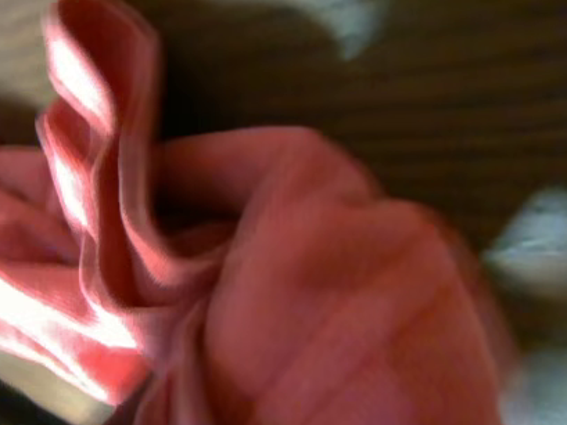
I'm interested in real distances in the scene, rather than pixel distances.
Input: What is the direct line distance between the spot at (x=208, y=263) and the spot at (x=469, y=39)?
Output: ~5.3 cm.
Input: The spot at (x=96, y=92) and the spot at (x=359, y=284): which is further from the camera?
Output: The spot at (x=96, y=92).
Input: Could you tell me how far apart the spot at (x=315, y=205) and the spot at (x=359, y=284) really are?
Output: ~1.4 cm.
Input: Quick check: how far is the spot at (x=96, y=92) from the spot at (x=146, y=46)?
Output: ~1.5 cm.
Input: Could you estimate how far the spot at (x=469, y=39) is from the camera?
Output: ~6.2 cm.
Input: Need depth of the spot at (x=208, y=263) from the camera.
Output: ~8.0 cm.
